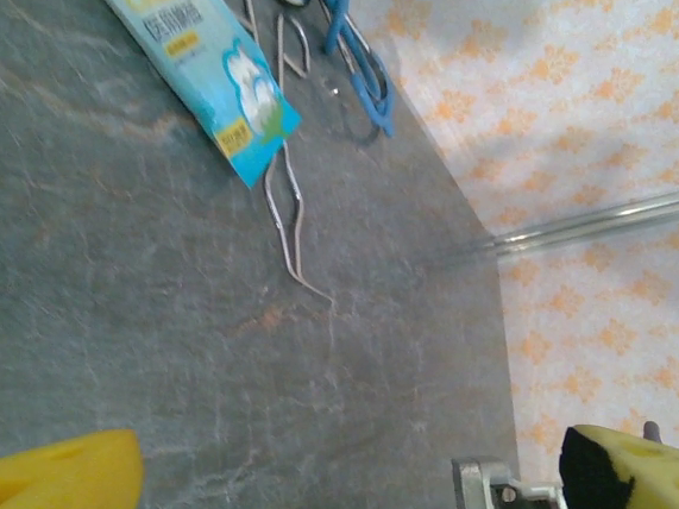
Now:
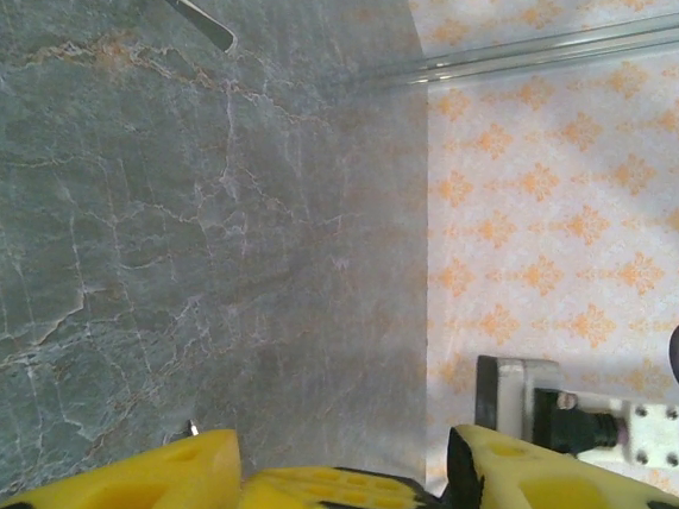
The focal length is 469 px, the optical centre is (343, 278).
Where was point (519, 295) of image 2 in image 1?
hidden
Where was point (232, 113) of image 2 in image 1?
[333, 331]
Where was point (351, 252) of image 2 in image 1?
[428, 416]
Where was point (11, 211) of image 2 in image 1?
[225, 410]
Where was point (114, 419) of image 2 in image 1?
out of view
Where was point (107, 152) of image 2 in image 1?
[266, 371]
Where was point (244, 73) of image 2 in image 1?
[340, 303]
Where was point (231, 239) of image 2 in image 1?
[333, 415]
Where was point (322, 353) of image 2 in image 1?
[406, 503]
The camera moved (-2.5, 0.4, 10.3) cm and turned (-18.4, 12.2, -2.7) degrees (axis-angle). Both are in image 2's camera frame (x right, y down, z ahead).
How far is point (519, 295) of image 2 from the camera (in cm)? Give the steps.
In image 1: hidden, so can't triangulate
Depth ≈ 68.0 cm
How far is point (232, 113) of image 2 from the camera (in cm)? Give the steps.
In image 1: (333, 331)
Lens distortion: small
With the camera's turn undone = (333, 331) rotated by (18.4, -12.2, 2.7) degrees = (230, 174)
Parallax in y = 174 − 113 = 61 px
Pixels from centre = 174 − 278 = -104 px
Depth = (focal length × move down − pixels from centre × move ahead) / parallax = (469 × 0.4 − (-104) × 10.3) / 61 = (187.6 − (-1071.2)) / 61 = 1258.8 / 61 = 20.6 cm
